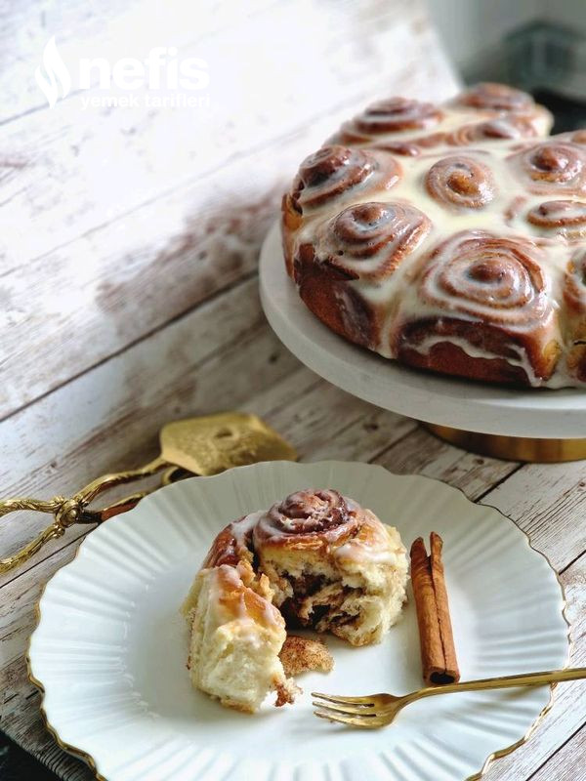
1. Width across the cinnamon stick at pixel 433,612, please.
Roughly 0.013 m.
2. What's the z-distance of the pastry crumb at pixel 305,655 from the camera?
Roughly 0.616 m.
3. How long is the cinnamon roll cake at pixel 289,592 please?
Roughly 0.098 m.
